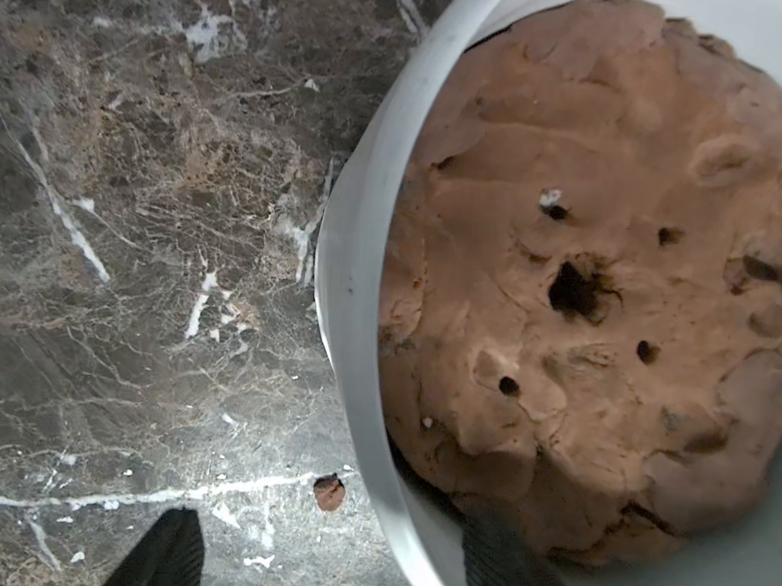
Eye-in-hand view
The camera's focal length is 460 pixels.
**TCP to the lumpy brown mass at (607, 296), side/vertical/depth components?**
9.0 centimetres right, 1.3 centimetres up, 6.8 centimetres forward

